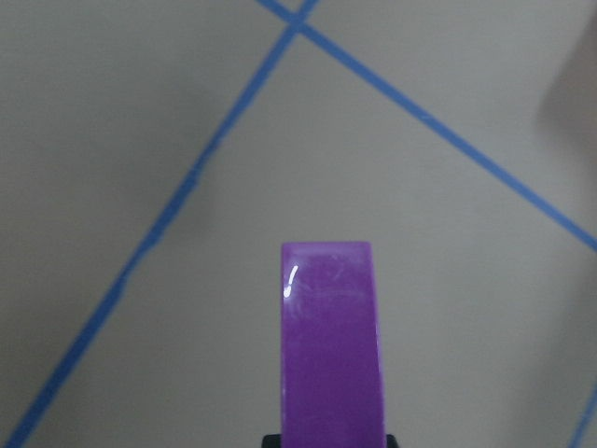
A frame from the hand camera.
- Checking: how far is point (322,61) from my camera right now?
A) 200 mm B) 335 mm C) 120 mm D) 72 mm
- B)
- how far past point (240,166) is point (508,343), depth-wise
A) 24 mm B) 113 mm C) 11 mm D) 52 mm
- D)
- Give me the range from the camera to point (211,380).
A) 304 mm B) 143 mm C) 645 mm
- A)
- Would point (185,404) be more than 500 mm from the camera in this shot?
A) No B) Yes
- A)
- What distance is point (374,207) from the camera at?
A) 341 mm B) 649 mm
- A)
- What's the distance from my viewpoint to point (134,44)?
A) 2200 mm B) 1132 mm C) 583 mm D) 300 mm
- D)
